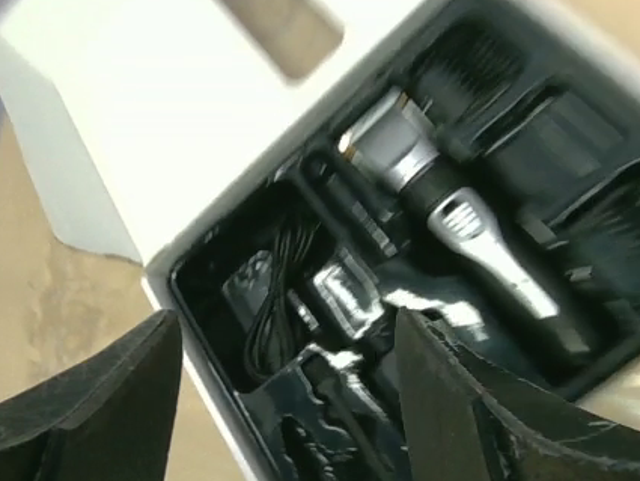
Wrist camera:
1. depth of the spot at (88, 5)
17.8 inches
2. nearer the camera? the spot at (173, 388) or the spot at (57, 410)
the spot at (57, 410)
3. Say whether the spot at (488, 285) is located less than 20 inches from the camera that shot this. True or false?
true
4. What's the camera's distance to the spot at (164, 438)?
5.0 inches
